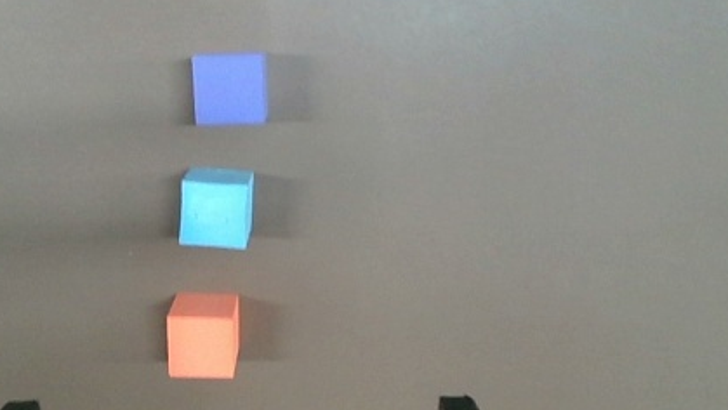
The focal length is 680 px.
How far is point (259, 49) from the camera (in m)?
0.625
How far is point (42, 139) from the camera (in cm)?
65.0
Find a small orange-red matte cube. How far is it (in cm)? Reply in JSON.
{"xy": [202, 322], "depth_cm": 62.1}
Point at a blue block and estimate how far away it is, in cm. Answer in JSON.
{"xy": [218, 197], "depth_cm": 59.7}
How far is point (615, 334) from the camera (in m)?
0.666
